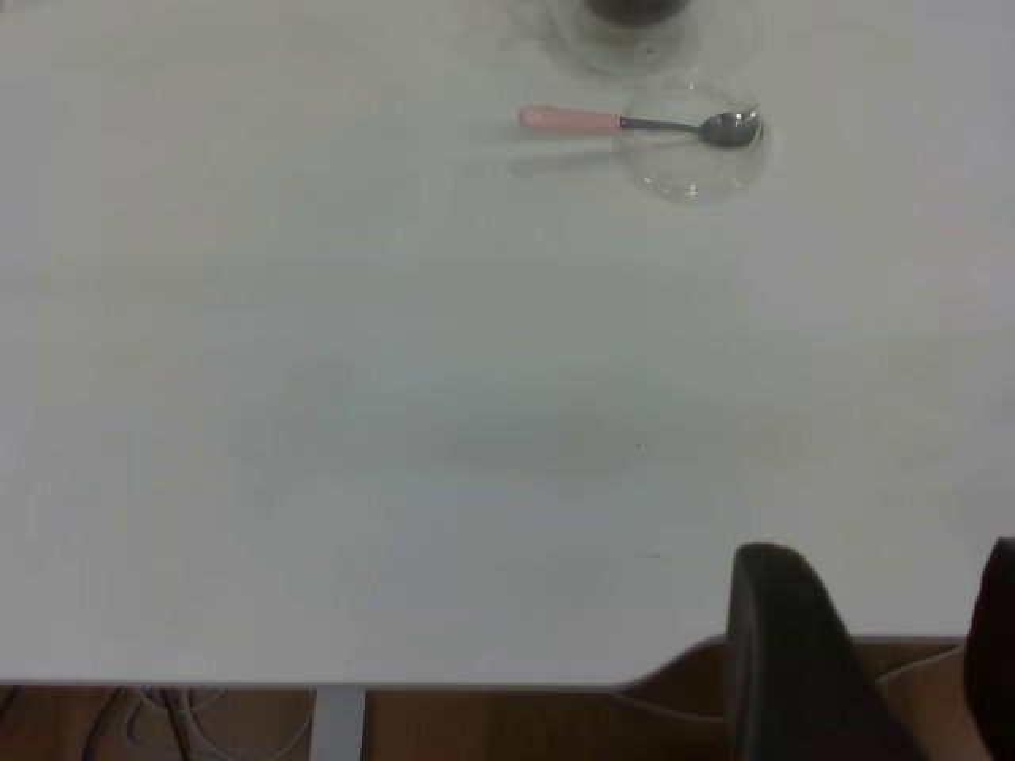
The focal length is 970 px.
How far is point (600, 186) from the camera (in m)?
0.562
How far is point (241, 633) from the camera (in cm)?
46.0
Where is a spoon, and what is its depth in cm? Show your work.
Position in the image: (735, 127)
Edges: (520, 124), (758, 129)
Size in pixels = √((758 - 520)² + (129 - 124)²) = 238 px
Real size ≈ 13.9 cm
Distance from the camera = focal length × real size / size in pixels = 970 × 13.9 / 238 = 56.7 cm
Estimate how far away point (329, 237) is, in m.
0.552
